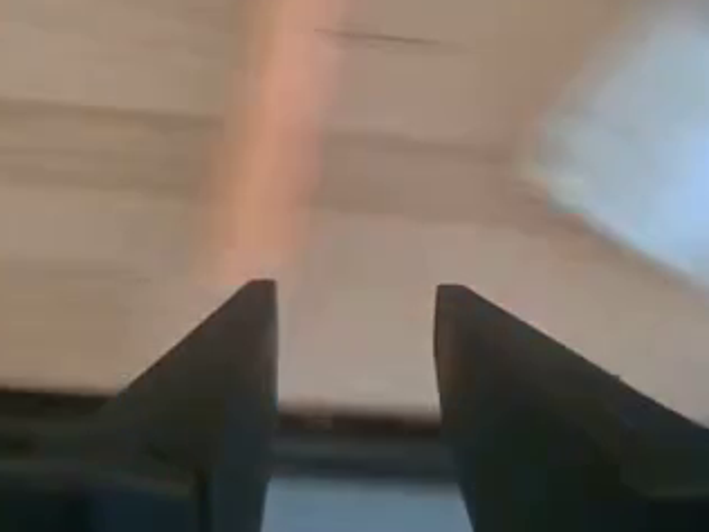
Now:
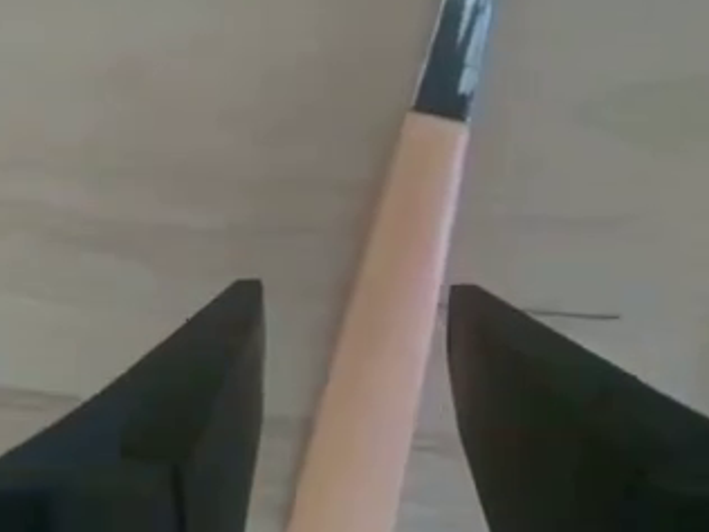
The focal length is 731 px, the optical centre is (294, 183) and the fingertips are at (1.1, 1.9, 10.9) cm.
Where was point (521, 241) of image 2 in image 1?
out of view
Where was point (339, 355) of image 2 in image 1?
[249, 81]
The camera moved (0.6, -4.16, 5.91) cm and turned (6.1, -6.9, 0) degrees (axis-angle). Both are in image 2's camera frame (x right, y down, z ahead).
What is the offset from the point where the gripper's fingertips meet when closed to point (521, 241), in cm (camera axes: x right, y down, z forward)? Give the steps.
Same point in image 1: out of view, so can't triangulate
Depth ≈ 13.5 cm
Right of the camera = (x − centre x) × depth / focal length = (521 − 294) × 13.5 / 731 = 4.2 cm
Down from the camera = (y − centre y) × depth / focal length = (241 − 183) × 13.5 / 731 = 1.1 cm
From the fingertips = (right, down, depth) − fingertips = (4.2, 1.1, 13.5) − (1.1, 1.9, 10.9) = (3.1, -0.8, 2.6) cm
Between the fingers? no
